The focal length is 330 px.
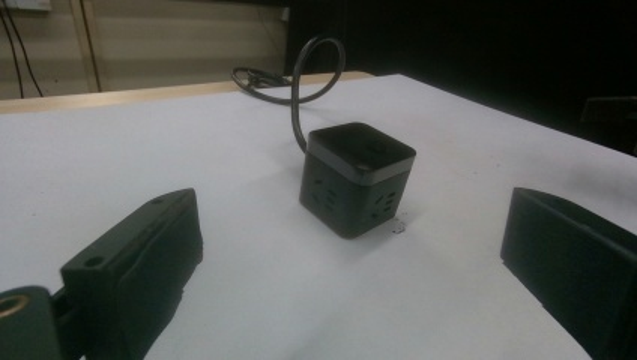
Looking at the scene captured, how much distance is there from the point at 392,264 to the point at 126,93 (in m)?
0.42

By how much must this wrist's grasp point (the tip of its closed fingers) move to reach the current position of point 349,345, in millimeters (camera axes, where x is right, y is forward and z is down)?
(5, 46, 74)

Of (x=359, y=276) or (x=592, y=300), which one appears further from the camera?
(x=359, y=276)

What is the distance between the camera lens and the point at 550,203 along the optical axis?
8.2cm

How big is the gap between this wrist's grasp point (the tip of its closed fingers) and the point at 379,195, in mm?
107

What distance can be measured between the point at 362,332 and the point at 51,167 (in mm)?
247

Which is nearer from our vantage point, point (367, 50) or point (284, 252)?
point (284, 252)

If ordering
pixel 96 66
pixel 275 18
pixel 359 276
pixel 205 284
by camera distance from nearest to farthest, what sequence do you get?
pixel 205 284, pixel 359 276, pixel 96 66, pixel 275 18

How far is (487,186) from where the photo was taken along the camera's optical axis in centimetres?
32.3

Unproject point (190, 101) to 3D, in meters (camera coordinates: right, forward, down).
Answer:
(-0.152, 0.384, -0.094)

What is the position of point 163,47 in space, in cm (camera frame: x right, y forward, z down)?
(-67.0, 139.5, -57.4)

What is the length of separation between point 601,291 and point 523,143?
0.44 metres

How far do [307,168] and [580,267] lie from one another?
0.577 feet

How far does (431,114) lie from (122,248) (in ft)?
1.58

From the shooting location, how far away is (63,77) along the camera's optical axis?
1.19m

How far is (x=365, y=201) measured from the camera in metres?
0.21

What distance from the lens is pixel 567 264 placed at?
2.91 inches

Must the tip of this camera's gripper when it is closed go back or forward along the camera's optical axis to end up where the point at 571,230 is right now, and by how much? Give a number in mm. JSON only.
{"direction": "back", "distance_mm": 40}

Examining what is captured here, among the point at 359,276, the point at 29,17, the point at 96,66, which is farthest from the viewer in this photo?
the point at 96,66

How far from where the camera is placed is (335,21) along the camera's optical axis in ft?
4.50

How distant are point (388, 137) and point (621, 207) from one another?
27.9 cm

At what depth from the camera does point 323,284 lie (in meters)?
0.19

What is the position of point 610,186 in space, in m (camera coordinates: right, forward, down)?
(0.333, 0.369, 0.007)

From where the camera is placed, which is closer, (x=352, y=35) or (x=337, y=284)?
(x=337, y=284)

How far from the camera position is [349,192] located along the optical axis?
0.21 meters

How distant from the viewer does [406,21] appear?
100.9 cm

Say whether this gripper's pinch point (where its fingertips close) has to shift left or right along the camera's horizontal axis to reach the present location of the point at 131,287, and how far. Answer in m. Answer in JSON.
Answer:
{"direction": "left", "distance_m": 0.044}
